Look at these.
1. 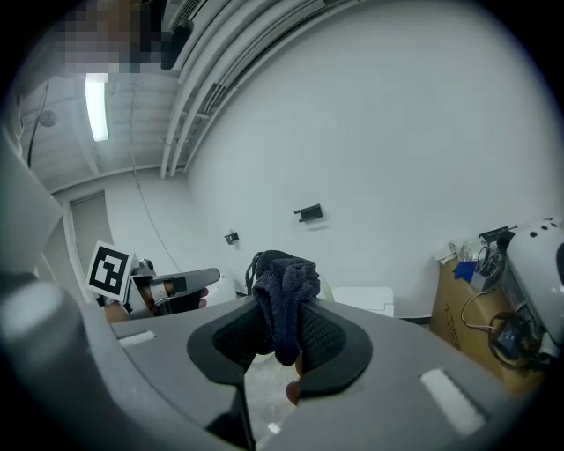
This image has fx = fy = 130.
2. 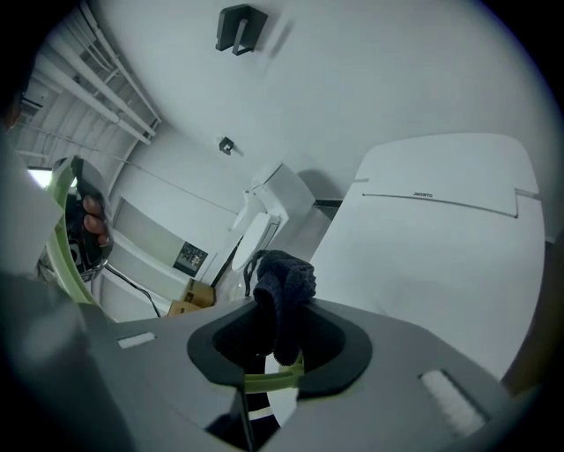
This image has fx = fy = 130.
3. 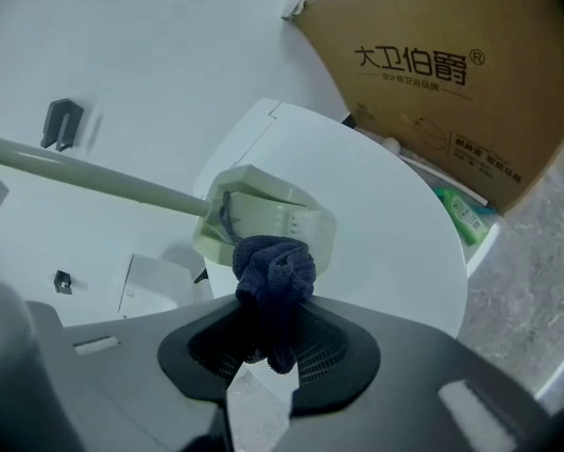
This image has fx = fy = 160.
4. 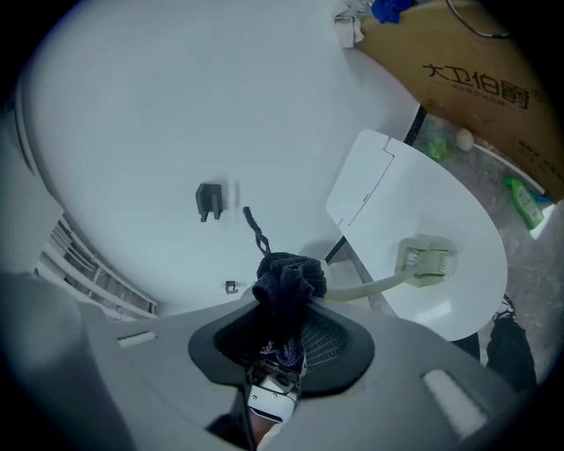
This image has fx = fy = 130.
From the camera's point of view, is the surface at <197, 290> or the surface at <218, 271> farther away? the surface at <197, 290>
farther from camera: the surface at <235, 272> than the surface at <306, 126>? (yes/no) yes
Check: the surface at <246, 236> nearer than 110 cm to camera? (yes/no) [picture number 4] yes
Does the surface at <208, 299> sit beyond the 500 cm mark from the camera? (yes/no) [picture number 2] no
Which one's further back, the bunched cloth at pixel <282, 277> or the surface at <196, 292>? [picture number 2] the surface at <196, 292>
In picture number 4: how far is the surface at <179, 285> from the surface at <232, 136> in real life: 166.6 cm
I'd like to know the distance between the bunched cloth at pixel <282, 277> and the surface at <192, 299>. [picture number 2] 307.5 cm
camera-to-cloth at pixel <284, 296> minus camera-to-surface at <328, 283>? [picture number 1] -95.6 cm
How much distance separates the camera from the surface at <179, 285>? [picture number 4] 126.7 cm
